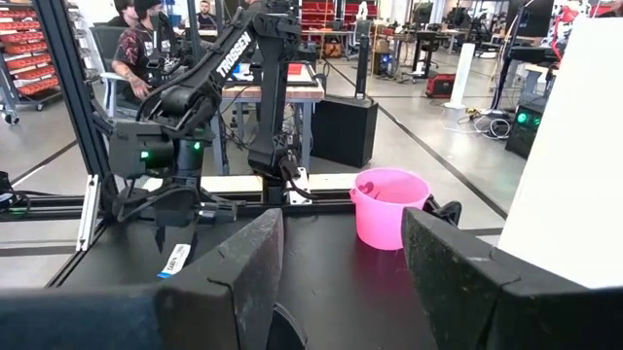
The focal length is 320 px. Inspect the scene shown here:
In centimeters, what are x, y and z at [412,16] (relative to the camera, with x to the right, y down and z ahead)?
(166.2, -256.0, 511.2)

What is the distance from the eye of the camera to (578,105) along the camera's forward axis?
0.211m

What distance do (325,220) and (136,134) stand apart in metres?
0.420

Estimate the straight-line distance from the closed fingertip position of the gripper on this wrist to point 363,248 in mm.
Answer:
534

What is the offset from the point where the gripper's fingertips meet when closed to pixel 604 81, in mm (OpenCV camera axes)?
(172, -76, 85)

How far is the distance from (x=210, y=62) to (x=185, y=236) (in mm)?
347

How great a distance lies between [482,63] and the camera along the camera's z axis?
17.248 ft

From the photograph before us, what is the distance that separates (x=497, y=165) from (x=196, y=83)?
3162 mm

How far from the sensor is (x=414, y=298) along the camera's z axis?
0.508 m

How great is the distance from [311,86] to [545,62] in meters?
2.787

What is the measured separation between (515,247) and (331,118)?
2.594m

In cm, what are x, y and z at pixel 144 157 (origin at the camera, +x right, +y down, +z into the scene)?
(-22.0, -2.0, 41.8)

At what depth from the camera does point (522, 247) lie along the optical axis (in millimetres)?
260

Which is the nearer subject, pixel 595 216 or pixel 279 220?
pixel 279 220

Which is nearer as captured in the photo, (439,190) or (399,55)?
(439,190)

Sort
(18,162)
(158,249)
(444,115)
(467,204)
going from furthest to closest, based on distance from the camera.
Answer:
(444,115) → (18,162) → (467,204) → (158,249)

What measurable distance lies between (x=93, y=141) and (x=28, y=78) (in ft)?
14.966

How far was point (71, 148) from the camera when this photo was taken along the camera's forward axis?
3.053 metres

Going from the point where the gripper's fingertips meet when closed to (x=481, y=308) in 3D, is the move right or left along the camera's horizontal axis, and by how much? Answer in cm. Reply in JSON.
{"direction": "right", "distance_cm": 2.5}

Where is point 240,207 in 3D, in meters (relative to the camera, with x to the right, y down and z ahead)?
(-0.154, 0.077, 0.707)

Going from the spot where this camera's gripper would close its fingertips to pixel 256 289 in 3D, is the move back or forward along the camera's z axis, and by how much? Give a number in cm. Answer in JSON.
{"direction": "back", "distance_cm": 3.4}

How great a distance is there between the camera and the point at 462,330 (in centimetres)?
7.2

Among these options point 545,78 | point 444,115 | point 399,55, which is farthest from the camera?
point 399,55

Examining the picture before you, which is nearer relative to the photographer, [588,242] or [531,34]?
[588,242]

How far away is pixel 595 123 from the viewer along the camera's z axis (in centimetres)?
20.2

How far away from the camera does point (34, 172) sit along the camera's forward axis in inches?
101.60

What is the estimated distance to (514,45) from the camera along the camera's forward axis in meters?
3.450
